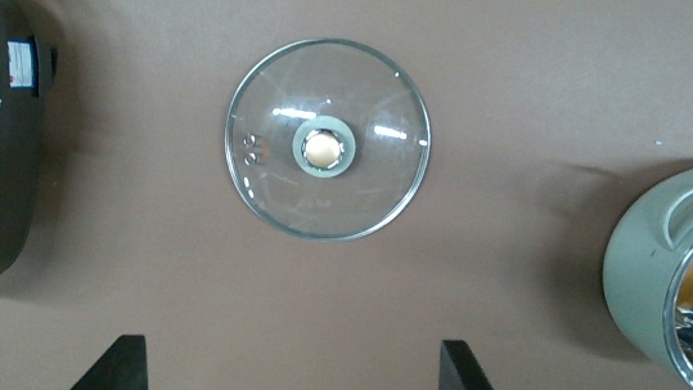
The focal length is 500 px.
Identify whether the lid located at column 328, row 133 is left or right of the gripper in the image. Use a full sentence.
To bring the tool in line with the lid located at column 328, row 133, nudge it right.
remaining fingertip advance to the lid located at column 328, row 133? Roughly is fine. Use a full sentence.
In the gripper's forward direction, the gap from the tips to the lid located at column 328, row 133 measures 38 cm.
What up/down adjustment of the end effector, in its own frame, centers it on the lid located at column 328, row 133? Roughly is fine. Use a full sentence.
The up/down move of the end effector in its own frame that lines it up with the lid located at column 328, row 133 is 8 cm up.
